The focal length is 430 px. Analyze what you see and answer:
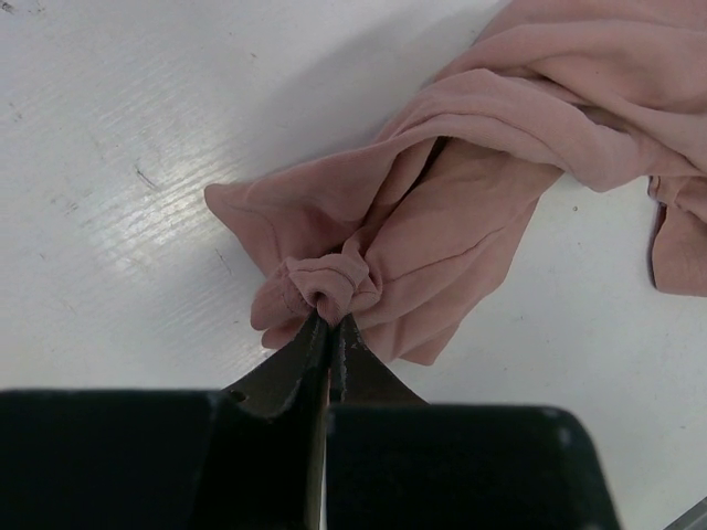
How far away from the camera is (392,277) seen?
7.56 inches

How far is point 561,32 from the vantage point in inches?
8.12

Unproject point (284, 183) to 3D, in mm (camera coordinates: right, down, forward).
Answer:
(-31, -39, 200)

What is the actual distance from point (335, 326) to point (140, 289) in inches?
5.59

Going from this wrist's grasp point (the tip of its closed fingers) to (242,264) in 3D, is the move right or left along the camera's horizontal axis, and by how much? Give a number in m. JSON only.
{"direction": "left", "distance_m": 0.053}

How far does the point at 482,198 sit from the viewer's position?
19.6cm

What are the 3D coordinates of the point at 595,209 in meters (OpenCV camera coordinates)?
(0.154, -0.037, 0.270)

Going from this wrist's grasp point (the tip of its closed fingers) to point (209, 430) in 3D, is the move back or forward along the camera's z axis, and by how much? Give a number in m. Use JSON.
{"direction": "back", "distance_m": 0.114}

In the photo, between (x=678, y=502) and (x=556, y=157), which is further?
(x=678, y=502)

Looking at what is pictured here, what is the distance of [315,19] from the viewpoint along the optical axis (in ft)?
0.702

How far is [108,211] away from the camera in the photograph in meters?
0.213

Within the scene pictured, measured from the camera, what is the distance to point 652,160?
25.5 cm

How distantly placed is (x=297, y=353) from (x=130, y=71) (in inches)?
6.98

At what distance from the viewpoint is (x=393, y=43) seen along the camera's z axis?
0.224 meters

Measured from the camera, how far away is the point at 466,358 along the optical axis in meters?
0.273

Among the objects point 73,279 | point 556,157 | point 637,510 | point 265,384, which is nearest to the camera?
point 265,384

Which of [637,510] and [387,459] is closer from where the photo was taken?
[387,459]

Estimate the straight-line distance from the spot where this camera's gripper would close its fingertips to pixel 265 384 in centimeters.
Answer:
6.8

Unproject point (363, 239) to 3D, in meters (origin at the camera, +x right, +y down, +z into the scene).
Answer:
(0.006, -0.013, 0.201)

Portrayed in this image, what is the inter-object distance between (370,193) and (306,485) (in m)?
0.140

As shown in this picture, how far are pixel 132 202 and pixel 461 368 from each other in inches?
8.34

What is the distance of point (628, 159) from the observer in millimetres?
246

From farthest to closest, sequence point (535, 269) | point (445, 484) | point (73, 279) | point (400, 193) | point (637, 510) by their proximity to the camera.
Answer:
1. point (637, 510)
2. point (535, 269)
3. point (73, 279)
4. point (400, 193)
5. point (445, 484)

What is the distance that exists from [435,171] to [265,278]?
10.6 centimetres

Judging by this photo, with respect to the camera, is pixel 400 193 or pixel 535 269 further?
pixel 535 269

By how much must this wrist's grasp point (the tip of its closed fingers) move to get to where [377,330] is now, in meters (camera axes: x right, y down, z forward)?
(0.019, 0.014, 0.069)

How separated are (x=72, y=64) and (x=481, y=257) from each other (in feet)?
0.701
